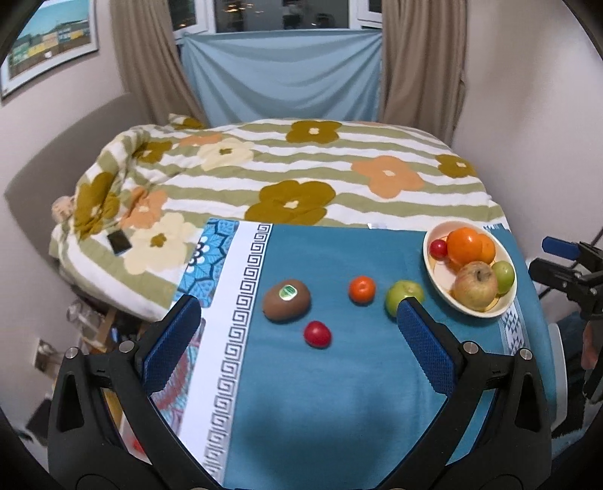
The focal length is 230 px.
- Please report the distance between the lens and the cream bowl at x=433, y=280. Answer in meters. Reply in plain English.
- From the lens, the cream bowl at x=433, y=280 is about 0.283 meters away.
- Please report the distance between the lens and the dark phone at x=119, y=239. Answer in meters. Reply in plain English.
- From the lens, the dark phone at x=119, y=239 is about 0.650 meters away.
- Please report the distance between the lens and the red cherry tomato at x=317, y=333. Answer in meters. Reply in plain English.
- From the lens, the red cherry tomato at x=317, y=333 is about 0.256 meters away.
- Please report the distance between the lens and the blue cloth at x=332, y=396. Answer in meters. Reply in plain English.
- From the lens, the blue cloth at x=332, y=396 is about 0.219 meters away.
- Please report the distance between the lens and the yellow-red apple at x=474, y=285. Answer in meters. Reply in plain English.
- From the lens, the yellow-red apple at x=474, y=285 is about 0.240 meters away.
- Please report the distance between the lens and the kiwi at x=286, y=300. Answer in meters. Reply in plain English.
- From the lens, the kiwi at x=286, y=300 is about 0.276 meters away.
